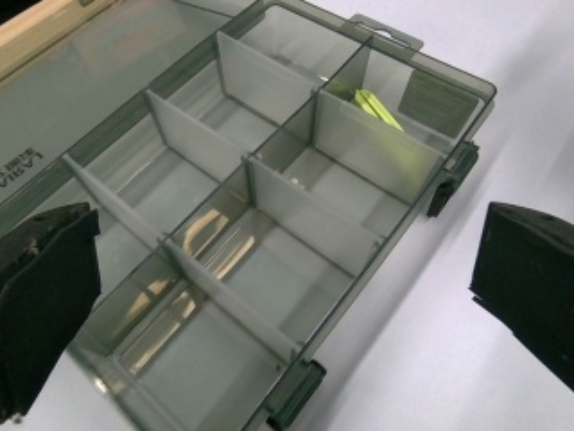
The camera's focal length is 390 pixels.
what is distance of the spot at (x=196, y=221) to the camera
The camera is 15.7 centimetres from the spot at (x=196, y=221).
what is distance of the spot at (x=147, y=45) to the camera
The camera is 25.8 centimetres from the spot at (x=147, y=45).
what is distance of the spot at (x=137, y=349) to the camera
The camera is 16.5 centimetres from the spot at (x=137, y=349).
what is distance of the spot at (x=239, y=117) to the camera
The camera is 22.6 centimetres from the spot at (x=239, y=117).
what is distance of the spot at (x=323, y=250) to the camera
The camera is 18.1 centimetres from the spot at (x=323, y=250).
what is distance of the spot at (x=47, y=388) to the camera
The camera is 15.8 centimetres from the spot at (x=47, y=388).
